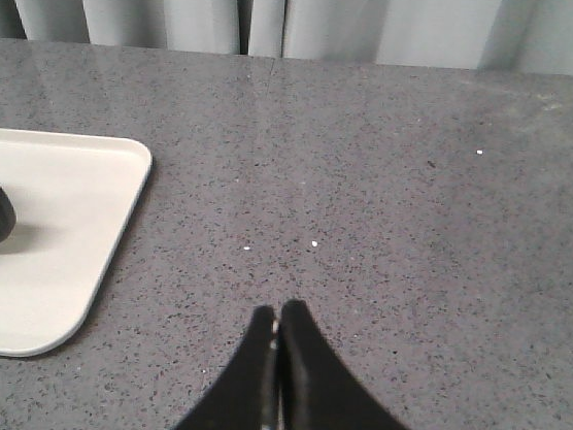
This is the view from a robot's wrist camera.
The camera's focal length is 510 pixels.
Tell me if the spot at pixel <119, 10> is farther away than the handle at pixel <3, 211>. Yes.
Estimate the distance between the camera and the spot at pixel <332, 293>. 0.364 meters.
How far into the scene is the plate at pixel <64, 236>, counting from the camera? 0.391 meters.
